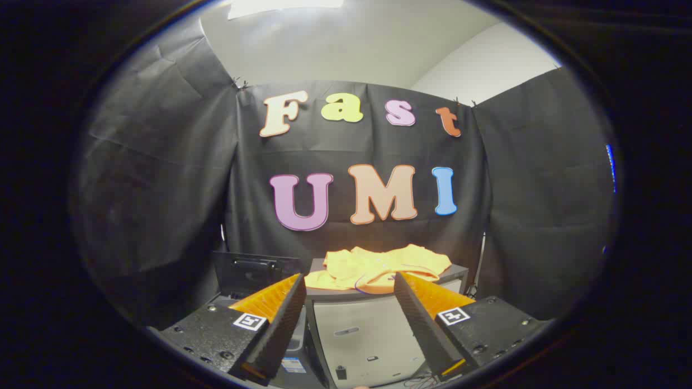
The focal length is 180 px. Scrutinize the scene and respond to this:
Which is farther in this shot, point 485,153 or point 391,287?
point 485,153

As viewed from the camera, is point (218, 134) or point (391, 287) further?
point (218, 134)

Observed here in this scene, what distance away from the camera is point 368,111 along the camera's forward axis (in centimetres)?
91.5

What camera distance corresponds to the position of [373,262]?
434mm

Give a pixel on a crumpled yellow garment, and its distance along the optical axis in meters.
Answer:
[375,267], 0.398 meters

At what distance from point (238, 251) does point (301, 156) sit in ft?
2.02

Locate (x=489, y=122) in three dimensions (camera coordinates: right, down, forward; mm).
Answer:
(1005, -599, 892)

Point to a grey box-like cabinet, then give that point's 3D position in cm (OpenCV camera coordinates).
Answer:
(364, 331), at (3.6, 34.3, 28.9)

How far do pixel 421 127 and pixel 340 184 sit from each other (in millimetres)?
618

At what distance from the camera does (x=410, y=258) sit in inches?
17.18

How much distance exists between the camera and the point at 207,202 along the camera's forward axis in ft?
2.04

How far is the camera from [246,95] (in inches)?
33.19

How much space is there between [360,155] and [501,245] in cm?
104.5

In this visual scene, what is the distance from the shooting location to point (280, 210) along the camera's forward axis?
0.82m

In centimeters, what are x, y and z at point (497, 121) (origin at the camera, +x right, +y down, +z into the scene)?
(102.9, -59.4, 83.0)

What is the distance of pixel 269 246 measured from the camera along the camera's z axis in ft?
2.60

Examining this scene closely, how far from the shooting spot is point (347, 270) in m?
0.39

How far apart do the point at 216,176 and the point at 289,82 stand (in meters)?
0.78

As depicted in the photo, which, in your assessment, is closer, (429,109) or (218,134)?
(218,134)
